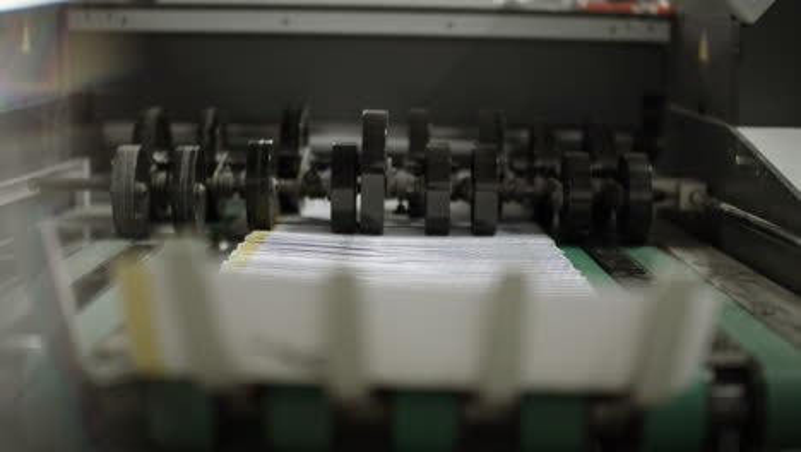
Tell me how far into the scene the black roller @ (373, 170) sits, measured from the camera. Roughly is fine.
I'd estimate 1.1m.

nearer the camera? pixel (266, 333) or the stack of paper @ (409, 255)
Pixel (266, 333) is closer.

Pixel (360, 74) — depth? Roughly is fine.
Its depth is about 1.4m.

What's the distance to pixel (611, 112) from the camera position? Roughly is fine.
It's 1.4m away.

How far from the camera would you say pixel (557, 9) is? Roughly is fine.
About 1.4m from the camera.

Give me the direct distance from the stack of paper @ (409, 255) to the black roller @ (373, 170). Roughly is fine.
Somewhere around 0.1m.

